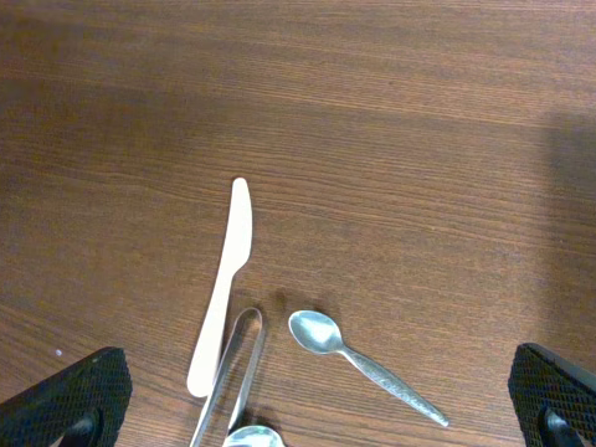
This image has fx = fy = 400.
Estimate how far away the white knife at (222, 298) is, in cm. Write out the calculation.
Actual size ≈ 17.0 cm
Endpoints: (199, 397), (248, 190)
Size in pixels = √((248 − 199)² + (397 − 190)²) = 213 px
Distance = focal length × actual size / size in pixels = 400 × 17.0 / 213 = 31.9 cm
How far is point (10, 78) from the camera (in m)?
0.43
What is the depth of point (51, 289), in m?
0.35
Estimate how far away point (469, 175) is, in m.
0.33
